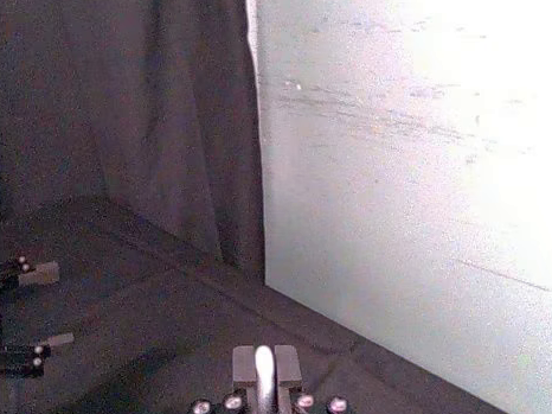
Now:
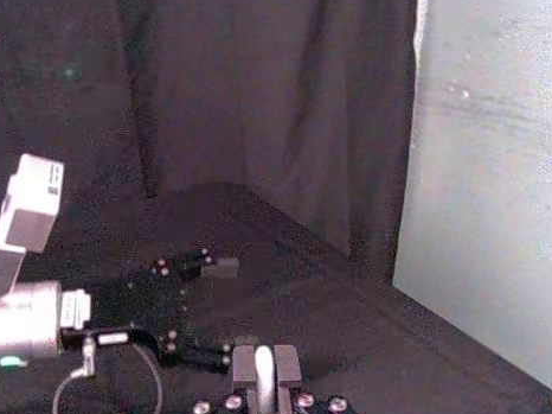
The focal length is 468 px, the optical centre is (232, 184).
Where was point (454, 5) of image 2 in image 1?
[277, 5]
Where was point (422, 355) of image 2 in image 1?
[258, 329]
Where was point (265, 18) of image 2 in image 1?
[101, 26]
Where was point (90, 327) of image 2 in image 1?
out of view
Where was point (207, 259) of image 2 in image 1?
[25, 266]
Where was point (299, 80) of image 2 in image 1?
[145, 85]
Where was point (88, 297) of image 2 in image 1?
out of view
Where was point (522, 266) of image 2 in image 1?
[365, 237]
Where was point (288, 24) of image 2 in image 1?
[125, 31]
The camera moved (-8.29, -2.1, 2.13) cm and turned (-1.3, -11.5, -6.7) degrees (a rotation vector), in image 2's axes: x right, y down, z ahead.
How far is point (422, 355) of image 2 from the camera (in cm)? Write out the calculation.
Same point in image 1: (258, 329)
Lens distortion: small
Corrected for the turn = (258, 329) rotated by (1.3, 11.5, 6.7) degrees = (337, 329)
Parallax in x = 337 − 422 = -85 px
Pixels from centre = 337 − 232 = 105 px
Depth = (focal length × move right − pixels from centre × move ahead) ÷ parallax = (468 × (-8.29) − 105 × 2.13) ÷ (-85) = (-3879.72 − 223.65) ÷ (-85) = -4103.37 ÷ (-85) = 48.3 cm
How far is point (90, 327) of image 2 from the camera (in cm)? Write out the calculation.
Same point in image 1: out of view, so can't triangulate
Depth by eye ≈ 35.1 cm
